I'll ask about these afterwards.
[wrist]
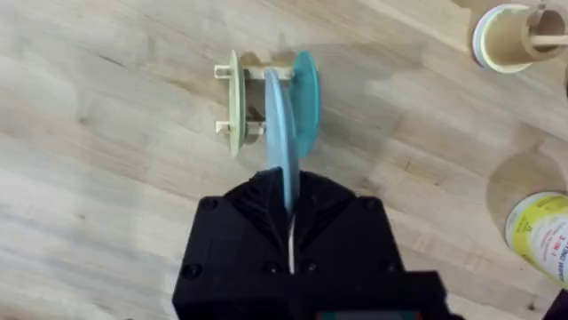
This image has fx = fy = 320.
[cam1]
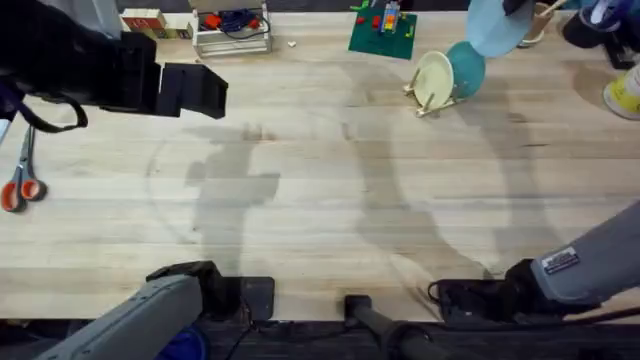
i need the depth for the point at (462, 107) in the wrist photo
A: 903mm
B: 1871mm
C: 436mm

C

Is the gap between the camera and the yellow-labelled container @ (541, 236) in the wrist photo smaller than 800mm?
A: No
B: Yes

B

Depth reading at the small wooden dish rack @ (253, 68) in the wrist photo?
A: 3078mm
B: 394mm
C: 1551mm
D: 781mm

B

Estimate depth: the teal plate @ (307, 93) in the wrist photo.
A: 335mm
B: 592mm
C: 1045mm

A

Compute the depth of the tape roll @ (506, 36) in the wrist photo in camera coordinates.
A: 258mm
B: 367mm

B

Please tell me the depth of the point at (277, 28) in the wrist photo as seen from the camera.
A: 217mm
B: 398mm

B

